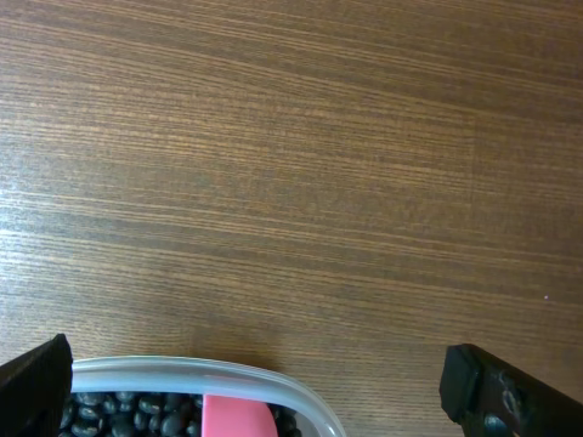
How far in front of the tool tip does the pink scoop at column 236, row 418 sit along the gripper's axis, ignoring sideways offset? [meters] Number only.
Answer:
0.048
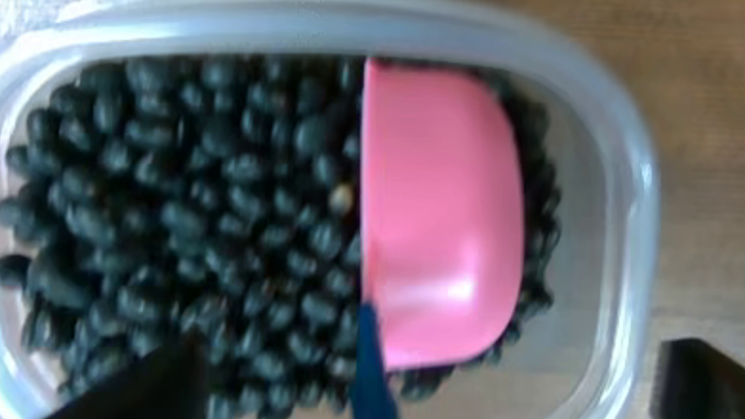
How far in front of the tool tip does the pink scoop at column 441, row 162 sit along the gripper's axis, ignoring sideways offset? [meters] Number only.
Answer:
0.046
